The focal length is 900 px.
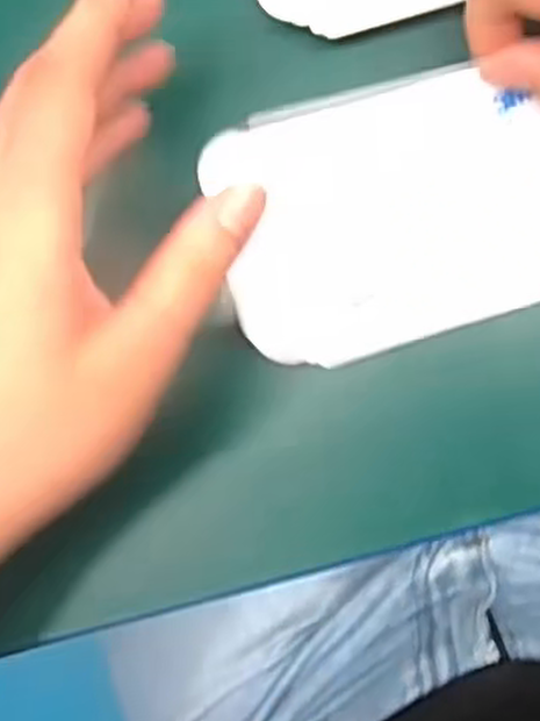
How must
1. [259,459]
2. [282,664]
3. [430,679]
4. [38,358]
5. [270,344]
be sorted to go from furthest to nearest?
[282,664] → [430,679] → [259,459] → [270,344] → [38,358]

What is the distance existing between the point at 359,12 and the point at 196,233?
114 millimetres

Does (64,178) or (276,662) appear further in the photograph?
(276,662)

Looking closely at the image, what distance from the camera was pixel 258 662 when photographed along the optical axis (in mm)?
476

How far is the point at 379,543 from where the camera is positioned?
32.2cm

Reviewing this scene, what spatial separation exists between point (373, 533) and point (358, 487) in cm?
1.6

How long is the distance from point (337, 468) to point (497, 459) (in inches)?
2.15

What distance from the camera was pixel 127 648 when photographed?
514 mm

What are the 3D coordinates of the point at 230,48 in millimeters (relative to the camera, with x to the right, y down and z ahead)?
(-14, -107, 299)

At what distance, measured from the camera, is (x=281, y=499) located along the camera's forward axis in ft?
1.069

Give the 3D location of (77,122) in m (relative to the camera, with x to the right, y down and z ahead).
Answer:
(-0.050, -0.061, 0.229)

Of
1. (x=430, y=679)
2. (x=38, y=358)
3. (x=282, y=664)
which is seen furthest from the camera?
(x=282, y=664)

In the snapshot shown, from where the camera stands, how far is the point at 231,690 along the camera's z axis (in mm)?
478

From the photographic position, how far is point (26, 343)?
0.223m

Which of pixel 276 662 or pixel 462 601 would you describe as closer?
pixel 462 601

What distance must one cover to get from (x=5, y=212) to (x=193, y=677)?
0.323 metres

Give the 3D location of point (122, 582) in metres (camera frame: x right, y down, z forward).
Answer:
(-0.049, 0.073, 0.331)

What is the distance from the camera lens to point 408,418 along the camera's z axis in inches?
12.43

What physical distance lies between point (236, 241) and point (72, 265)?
41mm

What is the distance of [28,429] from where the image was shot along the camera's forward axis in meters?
0.227

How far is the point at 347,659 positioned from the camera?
461mm

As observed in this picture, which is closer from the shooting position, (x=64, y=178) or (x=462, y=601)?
(x=64, y=178)
